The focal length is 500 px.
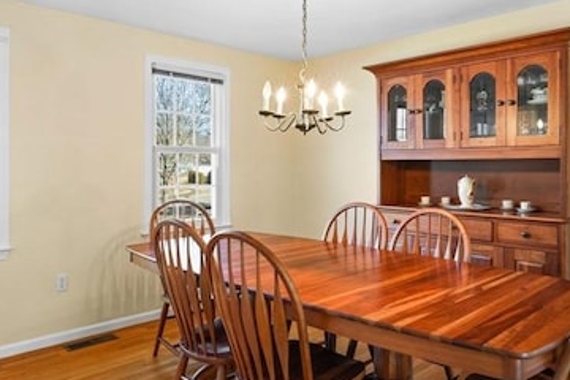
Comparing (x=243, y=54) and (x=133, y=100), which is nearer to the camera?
(x=133, y=100)

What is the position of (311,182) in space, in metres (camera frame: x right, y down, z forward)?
(0.26, -0.08, 4.91)

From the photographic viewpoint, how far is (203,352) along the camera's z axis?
2200 millimetres

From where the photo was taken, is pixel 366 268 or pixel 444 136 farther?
pixel 444 136

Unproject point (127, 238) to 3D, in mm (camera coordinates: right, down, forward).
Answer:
(-1215, 368, 3864)

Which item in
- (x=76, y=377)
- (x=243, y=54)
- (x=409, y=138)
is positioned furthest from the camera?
(x=243, y=54)

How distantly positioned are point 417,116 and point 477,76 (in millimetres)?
508

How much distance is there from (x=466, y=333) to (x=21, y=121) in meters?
3.06

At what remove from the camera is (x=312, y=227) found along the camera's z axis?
491 cm

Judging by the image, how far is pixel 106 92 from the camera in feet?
12.1

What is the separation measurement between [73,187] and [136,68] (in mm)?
1036

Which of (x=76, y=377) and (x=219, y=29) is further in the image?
(x=219, y=29)

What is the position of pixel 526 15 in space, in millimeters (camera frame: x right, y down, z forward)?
(1671, -1213, 3372)

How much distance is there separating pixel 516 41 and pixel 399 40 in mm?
1267

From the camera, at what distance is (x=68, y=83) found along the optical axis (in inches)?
138

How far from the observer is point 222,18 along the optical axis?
11.8 feet

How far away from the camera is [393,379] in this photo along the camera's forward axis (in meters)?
2.03

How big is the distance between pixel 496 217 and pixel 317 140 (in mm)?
2106

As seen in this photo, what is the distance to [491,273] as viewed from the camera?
2.19 metres

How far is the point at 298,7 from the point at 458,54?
1.14 meters

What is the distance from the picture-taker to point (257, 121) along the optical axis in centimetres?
468

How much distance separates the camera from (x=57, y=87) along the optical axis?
11.3 feet

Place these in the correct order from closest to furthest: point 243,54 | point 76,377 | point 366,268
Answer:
point 366,268, point 76,377, point 243,54
